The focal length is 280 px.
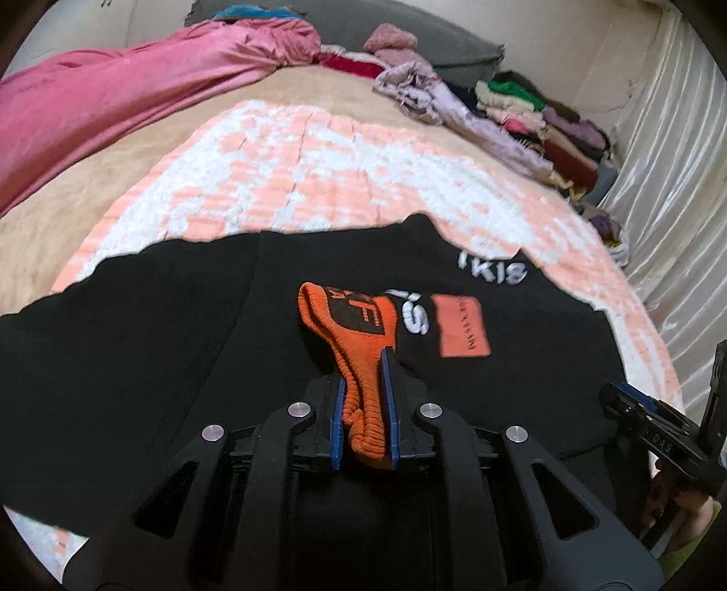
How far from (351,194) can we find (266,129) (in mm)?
196

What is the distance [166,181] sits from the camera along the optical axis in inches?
7.70

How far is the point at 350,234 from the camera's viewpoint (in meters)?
0.185

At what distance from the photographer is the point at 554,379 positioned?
16.3cm

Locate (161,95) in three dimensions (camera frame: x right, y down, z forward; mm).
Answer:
(-338, -325, 287)

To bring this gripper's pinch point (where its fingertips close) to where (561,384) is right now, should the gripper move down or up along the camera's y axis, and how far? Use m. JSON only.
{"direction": "down", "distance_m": 0.037}

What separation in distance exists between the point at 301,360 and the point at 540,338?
7.13 inches

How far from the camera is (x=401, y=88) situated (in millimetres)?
714

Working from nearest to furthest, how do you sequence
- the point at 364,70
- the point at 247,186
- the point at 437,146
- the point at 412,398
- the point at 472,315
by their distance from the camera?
the point at 412,398 → the point at 472,315 → the point at 247,186 → the point at 437,146 → the point at 364,70

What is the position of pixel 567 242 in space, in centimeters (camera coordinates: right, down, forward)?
(39.0, -8.8, 42.3)

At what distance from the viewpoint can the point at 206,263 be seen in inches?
5.27

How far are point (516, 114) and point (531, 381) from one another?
170.4 centimetres

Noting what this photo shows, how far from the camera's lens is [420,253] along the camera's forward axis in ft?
0.644

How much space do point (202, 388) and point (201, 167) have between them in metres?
0.228

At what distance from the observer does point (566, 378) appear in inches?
6.70

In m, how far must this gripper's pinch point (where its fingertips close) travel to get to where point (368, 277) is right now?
0.055

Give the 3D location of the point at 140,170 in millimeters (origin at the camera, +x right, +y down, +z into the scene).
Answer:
(-230, -123, 200)

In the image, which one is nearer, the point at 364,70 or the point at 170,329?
the point at 170,329

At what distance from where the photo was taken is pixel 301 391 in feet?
0.360

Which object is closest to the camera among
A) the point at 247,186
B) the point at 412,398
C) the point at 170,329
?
the point at 412,398

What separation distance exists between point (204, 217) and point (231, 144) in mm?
158

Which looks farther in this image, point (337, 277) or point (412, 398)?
point (337, 277)

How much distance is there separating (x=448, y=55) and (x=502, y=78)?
15.11 inches

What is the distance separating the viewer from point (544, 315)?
0.695ft

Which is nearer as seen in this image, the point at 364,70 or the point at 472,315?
the point at 472,315

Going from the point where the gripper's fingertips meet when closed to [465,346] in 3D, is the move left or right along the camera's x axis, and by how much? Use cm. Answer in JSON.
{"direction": "right", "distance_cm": 6.4}

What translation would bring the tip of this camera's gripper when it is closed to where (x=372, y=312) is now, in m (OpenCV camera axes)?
(0.005, -0.024, 0.006)
